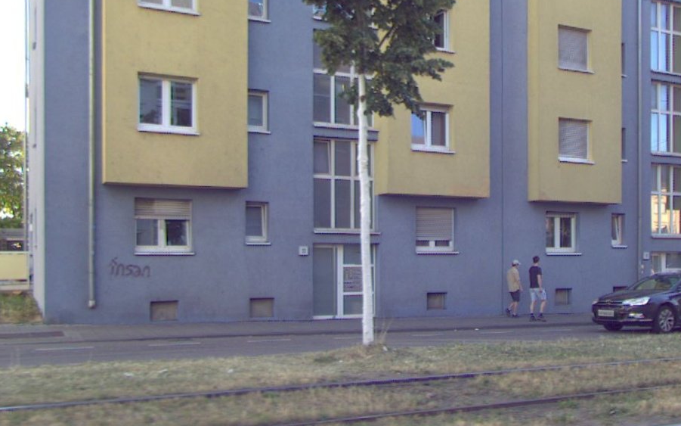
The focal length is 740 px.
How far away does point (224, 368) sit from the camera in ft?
27.4

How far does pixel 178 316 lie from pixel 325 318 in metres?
3.60

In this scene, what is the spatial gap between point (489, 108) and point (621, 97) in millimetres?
5567

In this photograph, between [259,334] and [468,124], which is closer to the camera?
[259,334]

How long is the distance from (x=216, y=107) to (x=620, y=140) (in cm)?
1398

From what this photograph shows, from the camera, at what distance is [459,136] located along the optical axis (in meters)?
21.3

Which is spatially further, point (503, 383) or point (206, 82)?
point (206, 82)

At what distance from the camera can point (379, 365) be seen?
908 cm

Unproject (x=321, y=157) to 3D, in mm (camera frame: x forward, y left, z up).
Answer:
(20593, 489, 1458)

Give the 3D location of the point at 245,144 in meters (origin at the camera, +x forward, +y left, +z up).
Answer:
(19.43, 2.42, 1.67)

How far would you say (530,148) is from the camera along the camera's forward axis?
22.7m

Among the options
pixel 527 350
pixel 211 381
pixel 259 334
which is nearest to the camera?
pixel 211 381

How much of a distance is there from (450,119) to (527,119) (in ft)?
10.1

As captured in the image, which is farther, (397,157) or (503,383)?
(397,157)

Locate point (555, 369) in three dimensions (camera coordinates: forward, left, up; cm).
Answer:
(849, -252, -176)

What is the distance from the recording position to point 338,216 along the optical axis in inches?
814

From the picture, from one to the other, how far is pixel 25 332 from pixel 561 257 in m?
15.8

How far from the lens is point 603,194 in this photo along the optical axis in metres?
23.6

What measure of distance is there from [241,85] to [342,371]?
11.8 meters

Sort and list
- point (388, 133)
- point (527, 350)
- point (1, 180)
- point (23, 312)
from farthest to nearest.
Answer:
point (1, 180) → point (388, 133) → point (23, 312) → point (527, 350)

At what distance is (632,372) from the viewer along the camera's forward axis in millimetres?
8163

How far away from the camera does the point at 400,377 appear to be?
7.94m

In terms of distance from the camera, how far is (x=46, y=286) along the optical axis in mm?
17396
